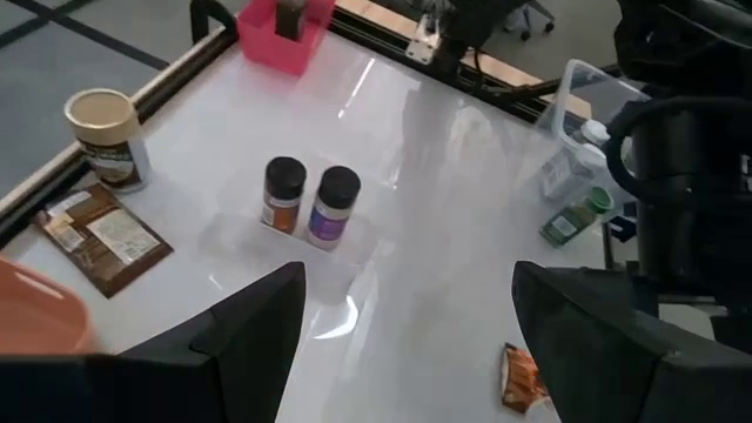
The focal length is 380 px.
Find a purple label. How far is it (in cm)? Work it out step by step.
Position in the image: (327, 228)
Endpoints: (310, 220), (343, 232)
Span in the image = sqrt((343 - 310)**2 + (232 - 220)**2) = 35 px
Physical span ~ 4.1 cm
Depth = focal length * physical span / span in the image = 380 * 4.1 / 35 = 44.5 cm
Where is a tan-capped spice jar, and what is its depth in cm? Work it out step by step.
Position in the image: (100, 111)
Endpoints: (88, 89), (137, 188)
Span in the image = sqrt((137 - 88)**2 + (188 - 89)**2) = 110 px
Physical span ~ 11.7 cm
Depth = focal length * physical span / span in the image = 380 * 11.7 / 110 = 40.4 cm
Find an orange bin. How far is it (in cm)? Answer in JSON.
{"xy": [45, 324], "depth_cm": 36.1}
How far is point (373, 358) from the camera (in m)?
0.434
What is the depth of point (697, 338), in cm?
6.4
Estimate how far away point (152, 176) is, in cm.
48.3
